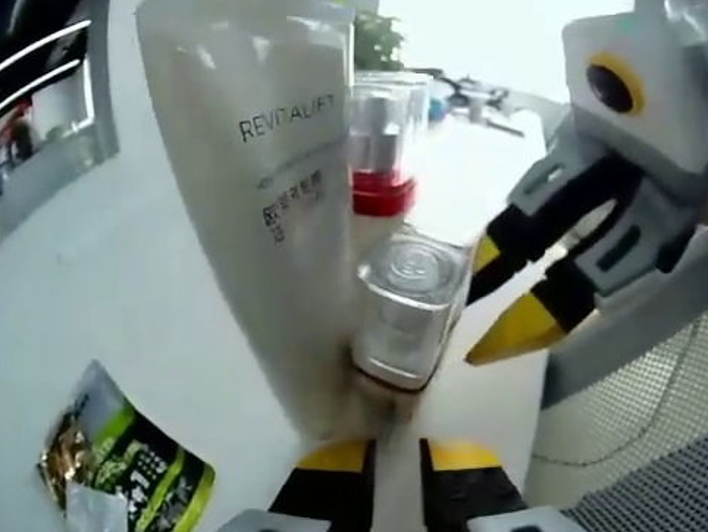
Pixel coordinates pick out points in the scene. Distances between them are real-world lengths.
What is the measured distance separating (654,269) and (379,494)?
0.541 feet

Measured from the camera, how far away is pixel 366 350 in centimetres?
9.2

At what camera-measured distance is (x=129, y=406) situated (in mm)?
159

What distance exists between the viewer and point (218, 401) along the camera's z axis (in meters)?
0.17

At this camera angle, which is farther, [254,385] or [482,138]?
[482,138]

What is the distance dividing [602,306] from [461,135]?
66.6 centimetres

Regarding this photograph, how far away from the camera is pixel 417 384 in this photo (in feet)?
0.30

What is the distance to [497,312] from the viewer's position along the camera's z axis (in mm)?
228

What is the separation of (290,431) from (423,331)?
12.1cm

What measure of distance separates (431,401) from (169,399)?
0.17 metres

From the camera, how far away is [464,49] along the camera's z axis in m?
1.63

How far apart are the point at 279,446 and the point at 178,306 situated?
15.2cm

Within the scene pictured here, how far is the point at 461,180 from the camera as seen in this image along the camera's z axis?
17.08 inches

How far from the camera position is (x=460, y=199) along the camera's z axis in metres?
0.38

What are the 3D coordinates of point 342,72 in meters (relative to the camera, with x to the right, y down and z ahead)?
(-0.004, -0.050, 0.069)

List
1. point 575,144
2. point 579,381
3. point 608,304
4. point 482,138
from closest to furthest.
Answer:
point 608,304 → point 575,144 → point 579,381 → point 482,138

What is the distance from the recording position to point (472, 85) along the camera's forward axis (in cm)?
112.4

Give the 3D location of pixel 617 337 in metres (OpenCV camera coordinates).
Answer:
(0.170, 0.041, 0.145)

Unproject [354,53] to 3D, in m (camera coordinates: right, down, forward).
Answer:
(-0.017, -0.619, 0.755)

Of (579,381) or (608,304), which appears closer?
(608,304)

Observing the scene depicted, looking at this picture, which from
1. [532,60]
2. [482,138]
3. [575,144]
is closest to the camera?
[575,144]

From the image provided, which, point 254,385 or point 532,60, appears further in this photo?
point 532,60

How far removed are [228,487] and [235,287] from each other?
0.452 ft
